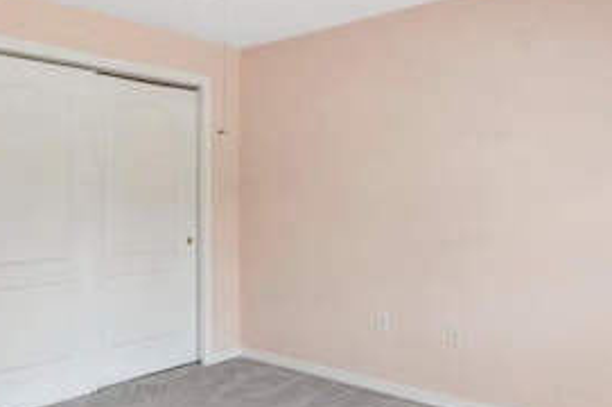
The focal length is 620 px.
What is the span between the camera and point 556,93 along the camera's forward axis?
3382 mm

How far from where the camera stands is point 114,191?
13.5ft

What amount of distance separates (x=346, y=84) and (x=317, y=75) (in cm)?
27

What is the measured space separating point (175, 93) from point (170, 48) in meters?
0.33

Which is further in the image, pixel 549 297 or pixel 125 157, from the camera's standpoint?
pixel 125 157

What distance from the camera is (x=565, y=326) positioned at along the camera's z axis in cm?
338

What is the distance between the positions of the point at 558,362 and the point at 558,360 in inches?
0.5

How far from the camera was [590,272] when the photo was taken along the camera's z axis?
3289 millimetres

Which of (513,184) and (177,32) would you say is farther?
(177,32)

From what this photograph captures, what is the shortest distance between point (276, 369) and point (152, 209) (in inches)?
58.6

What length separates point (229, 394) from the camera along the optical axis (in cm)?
399

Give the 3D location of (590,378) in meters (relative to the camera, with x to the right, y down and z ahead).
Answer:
(1.43, 0.89, 3.30)

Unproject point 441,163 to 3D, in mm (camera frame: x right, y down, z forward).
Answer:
(802, -242, 3830)

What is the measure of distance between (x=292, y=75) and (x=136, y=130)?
3.97 ft

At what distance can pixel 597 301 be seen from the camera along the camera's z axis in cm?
327

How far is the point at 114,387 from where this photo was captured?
405cm

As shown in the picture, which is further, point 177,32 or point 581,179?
point 177,32

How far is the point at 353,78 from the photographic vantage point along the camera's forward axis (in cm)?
426

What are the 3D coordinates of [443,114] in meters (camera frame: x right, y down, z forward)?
(0.81, -0.54, 3.81)

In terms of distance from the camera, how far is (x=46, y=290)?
12.2 feet

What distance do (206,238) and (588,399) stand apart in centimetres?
271
